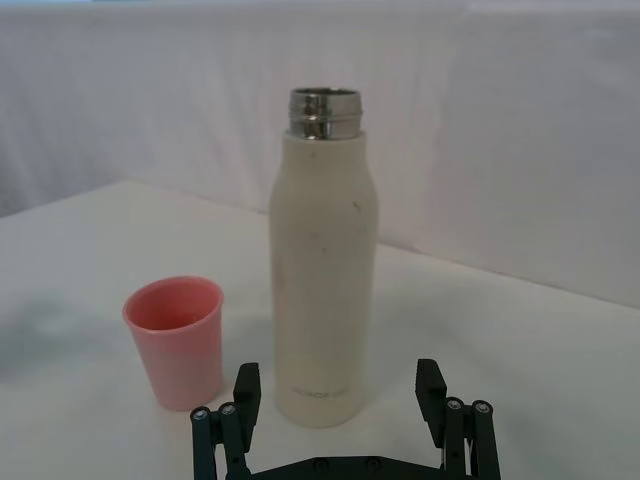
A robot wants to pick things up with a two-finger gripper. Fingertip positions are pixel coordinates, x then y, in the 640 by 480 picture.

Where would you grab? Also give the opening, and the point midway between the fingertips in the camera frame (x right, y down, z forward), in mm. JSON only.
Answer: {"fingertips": [[119, 334], [236, 343]], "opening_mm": 89, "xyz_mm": [-107, 68, 290]}

